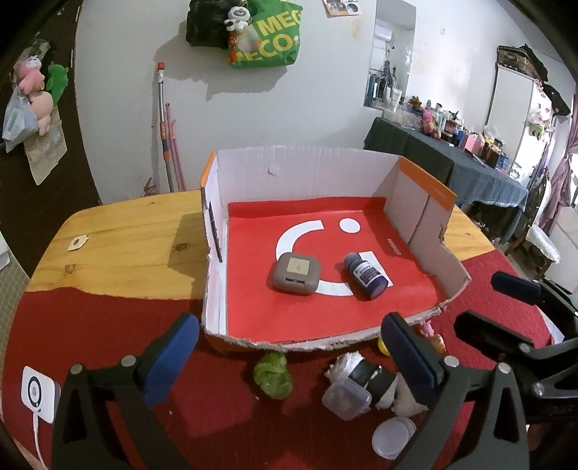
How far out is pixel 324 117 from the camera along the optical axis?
107.7 cm

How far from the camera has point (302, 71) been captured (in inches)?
34.48

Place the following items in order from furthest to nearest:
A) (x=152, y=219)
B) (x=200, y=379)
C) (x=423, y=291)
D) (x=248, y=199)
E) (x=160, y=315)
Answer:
(x=152, y=219) → (x=248, y=199) → (x=423, y=291) → (x=160, y=315) → (x=200, y=379)

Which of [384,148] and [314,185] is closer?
[314,185]

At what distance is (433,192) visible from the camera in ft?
0.788

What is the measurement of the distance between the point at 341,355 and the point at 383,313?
0.225ft

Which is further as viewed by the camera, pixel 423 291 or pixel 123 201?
pixel 123 201

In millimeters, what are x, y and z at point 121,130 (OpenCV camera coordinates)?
(-1011, -722, 894)

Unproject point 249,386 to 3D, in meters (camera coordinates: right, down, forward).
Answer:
(-0.034, 0.115, 0.161)

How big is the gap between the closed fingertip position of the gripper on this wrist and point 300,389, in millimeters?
89

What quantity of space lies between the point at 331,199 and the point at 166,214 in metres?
0.278

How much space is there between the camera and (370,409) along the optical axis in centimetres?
14.4

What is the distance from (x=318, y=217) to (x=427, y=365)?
11.13 inches

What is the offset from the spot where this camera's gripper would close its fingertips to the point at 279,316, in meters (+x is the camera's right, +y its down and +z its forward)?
(-0.009, 0.029, 0.078)

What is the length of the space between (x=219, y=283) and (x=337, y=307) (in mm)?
127

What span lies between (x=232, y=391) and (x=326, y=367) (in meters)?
0.085

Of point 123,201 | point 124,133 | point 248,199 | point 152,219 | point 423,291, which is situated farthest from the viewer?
point 124,133

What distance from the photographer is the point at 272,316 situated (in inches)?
8.22

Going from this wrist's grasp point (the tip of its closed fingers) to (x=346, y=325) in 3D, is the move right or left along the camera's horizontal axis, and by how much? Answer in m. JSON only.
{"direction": "right", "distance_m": 0.056}

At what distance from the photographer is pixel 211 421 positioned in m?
0.134

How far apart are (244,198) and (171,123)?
1.083 m

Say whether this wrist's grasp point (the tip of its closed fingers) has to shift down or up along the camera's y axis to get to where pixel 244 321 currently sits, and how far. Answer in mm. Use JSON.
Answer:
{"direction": "down", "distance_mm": 33}

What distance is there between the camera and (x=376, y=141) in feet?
3.981

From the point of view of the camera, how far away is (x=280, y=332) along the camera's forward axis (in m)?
0.196

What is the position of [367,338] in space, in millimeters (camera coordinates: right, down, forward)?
(62, 70, 159)

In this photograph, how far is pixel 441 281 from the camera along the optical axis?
23.3 centimetres

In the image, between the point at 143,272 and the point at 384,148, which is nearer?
the point at 143,272
